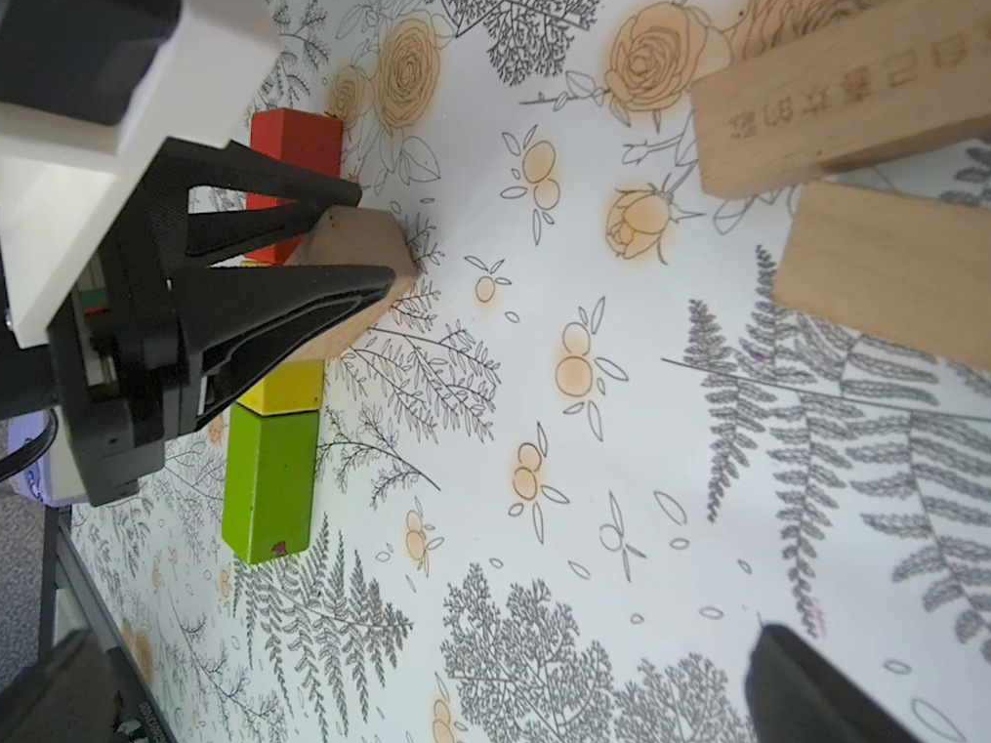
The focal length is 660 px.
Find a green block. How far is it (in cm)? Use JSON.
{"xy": [269, 440], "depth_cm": 28.2}
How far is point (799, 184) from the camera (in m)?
0.144
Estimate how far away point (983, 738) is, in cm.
12.0
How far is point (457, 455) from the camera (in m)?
0.227
